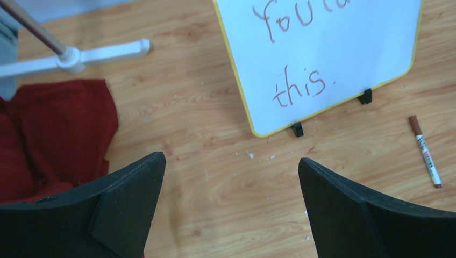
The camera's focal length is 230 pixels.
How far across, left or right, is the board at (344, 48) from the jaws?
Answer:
It's 184mm to the right.
